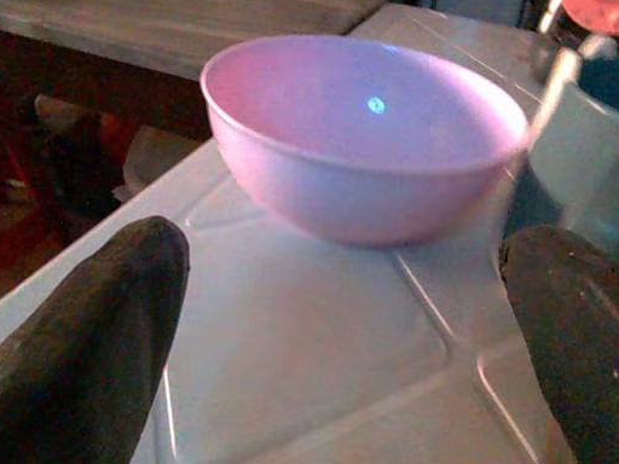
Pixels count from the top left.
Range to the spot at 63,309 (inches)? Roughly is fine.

3

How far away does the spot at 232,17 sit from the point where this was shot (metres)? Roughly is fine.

0.51

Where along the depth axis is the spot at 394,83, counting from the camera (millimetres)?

270

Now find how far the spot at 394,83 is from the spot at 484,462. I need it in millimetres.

195

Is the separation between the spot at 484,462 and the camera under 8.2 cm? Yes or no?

no

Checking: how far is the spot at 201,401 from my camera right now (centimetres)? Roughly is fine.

16

